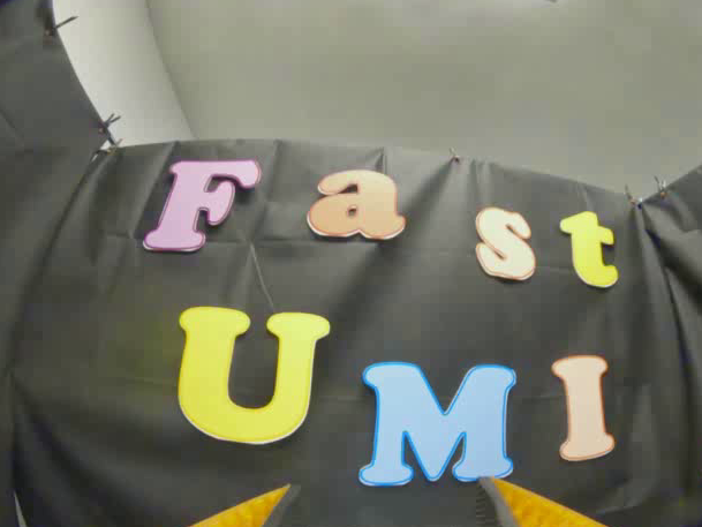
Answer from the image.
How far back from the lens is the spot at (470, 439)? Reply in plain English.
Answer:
The z-distance from the camera to the spot at (470, 439) is 68.3 cm.
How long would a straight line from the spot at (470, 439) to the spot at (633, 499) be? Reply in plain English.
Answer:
Straight-line distance, the spot at (470, 439) to the spot at (633, 499): 54.0 cm.
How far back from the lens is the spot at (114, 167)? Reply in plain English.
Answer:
The camera sees the spot at (114, 167) at a depth of 100.0 cm.
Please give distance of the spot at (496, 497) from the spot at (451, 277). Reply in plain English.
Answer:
Straight-line distance, the spot at (496, 497) to the spot at (451, 277): 79.8 cm.
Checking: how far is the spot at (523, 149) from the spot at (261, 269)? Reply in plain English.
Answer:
The spot at (523, 149) and the spot at (261, 269) sit about 204.0 cm from each other.
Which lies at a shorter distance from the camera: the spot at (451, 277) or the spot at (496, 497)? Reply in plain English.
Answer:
When the spot at (451, 277) and the spot at (496, 497) are compared by distance to the camera, the closer is the spot at (496, 497).
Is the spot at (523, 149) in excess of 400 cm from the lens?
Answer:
No
